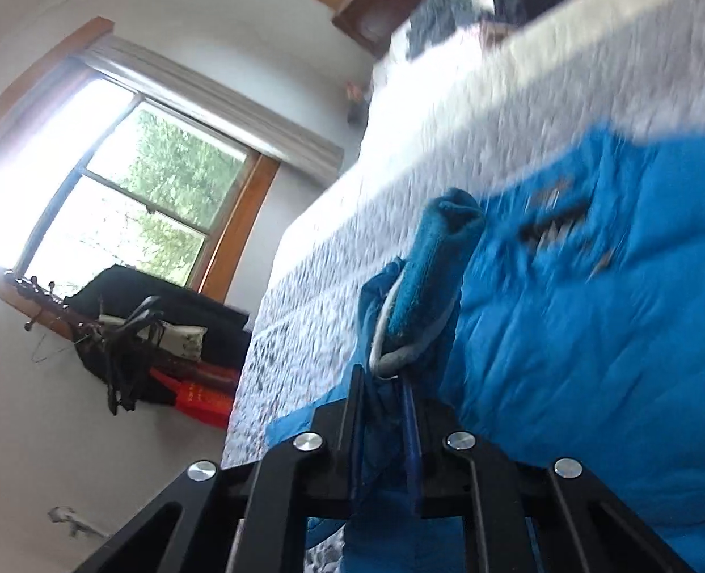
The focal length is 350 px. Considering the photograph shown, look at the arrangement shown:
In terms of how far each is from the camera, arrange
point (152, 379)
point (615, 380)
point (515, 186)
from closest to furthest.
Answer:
point (615, 380)
point (515, 186)
point (152, 379)

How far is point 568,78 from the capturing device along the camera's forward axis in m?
0.278

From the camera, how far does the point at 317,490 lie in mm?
69

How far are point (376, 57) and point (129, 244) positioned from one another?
222.2cm

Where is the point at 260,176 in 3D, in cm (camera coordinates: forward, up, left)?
(200.0, 66.5, 56.9)

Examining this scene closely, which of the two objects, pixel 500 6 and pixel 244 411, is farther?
pixel 244 411

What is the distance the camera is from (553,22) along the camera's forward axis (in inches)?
13.12

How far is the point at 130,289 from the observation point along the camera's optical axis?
115.5cm

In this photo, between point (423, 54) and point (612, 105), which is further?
point (423, 54)

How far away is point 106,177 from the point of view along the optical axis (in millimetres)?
1540

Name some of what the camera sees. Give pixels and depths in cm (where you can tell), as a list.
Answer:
- sleeve cuff (434, 273): 11.0 cm
- bedspread (553, 86): 29.7 cm
- window (116, 199)

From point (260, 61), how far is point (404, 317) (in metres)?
2.901

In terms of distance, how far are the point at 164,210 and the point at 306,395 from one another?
166.2cm

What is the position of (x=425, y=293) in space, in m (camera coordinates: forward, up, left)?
(0.111, -0.002, -0.024)

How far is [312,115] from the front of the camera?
2.423 metres

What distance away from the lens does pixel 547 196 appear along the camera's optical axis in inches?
9.85

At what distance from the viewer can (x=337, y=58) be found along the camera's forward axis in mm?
2502

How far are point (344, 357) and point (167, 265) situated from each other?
5.116 feet
